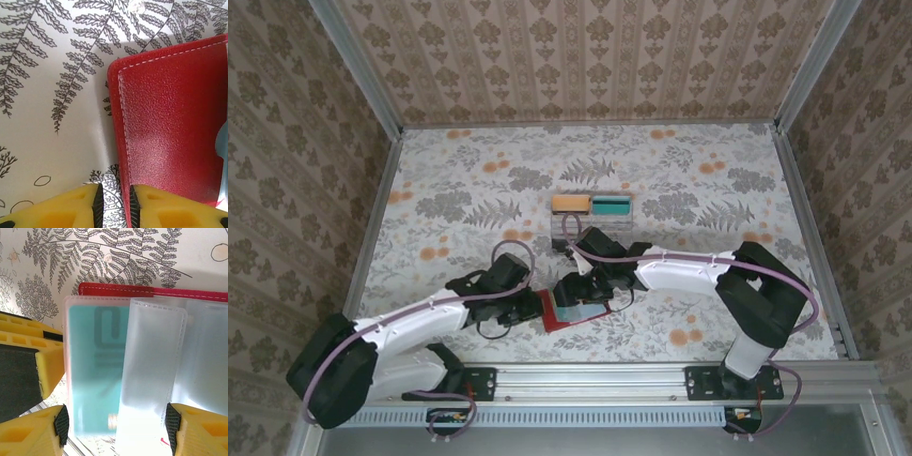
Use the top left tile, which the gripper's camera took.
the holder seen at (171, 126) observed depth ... 4 in.
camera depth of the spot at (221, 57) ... 4 in.
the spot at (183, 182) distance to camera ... 5 in.
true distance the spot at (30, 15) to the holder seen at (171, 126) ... 3 in.
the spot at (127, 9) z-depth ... 3 in.
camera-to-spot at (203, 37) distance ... 4 in.
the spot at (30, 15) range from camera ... 3 in.
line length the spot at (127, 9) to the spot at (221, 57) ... 2 in.
